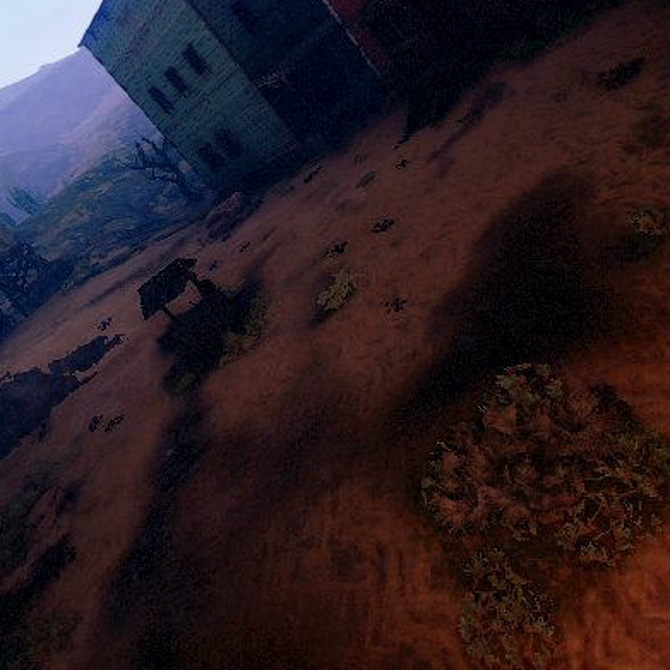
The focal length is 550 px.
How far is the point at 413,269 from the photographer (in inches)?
422

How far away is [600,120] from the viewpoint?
10.4 meters

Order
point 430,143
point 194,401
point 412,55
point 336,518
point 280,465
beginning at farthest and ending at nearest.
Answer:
point 412,55
point 430,143
point 194,401
point 280,465
point 336,518

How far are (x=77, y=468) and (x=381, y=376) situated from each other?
32.3 feet

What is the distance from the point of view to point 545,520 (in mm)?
5823

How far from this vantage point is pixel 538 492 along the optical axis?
5.73m

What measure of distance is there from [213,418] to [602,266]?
25.3ft

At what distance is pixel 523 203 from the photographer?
32.9 ft

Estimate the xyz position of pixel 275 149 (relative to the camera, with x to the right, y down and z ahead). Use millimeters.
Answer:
(-2792, -8566, 24270)

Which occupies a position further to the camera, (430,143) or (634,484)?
(430,143)

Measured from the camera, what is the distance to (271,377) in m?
11.3

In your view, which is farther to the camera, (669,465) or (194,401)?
(194,401)

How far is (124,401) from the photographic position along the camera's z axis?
16.1 meters

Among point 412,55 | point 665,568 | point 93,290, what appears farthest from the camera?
point 93,290

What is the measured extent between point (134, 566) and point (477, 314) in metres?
7.02

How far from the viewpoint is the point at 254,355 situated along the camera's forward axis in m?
12.7

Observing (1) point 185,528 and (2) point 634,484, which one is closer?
(2) point 634,484

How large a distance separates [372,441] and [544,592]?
299 centimetres

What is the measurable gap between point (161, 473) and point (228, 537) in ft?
11.1

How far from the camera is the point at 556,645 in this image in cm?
506

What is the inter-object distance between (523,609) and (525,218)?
6277 millimetres

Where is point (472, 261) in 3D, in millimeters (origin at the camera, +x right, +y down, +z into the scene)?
(2281, -1314, 9732)

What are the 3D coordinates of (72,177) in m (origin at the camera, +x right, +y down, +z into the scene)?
(-31.80, -18.97, 60.77)
